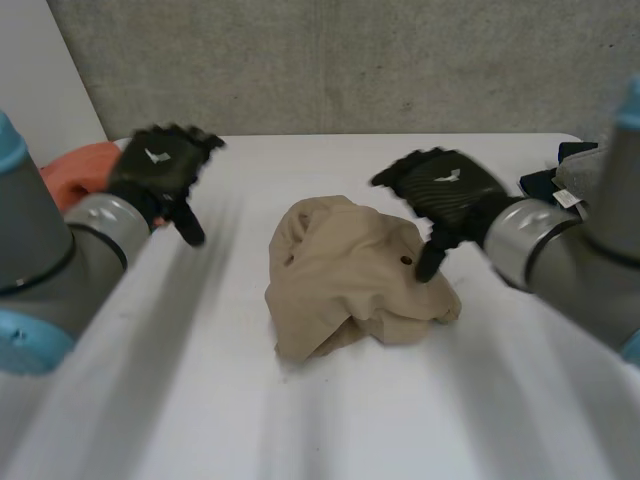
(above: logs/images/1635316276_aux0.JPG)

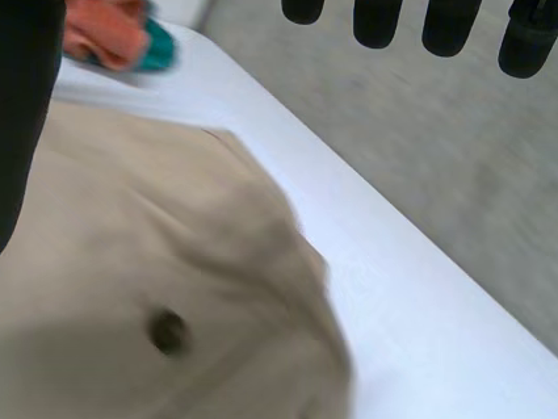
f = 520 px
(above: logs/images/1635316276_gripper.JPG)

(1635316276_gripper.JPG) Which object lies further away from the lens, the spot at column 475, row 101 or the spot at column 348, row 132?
spot at column 348, row 132
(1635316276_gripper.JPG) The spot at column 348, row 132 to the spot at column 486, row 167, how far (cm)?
21.8
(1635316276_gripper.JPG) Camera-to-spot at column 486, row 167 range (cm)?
66.1
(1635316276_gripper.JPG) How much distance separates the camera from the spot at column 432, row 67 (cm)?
70.0
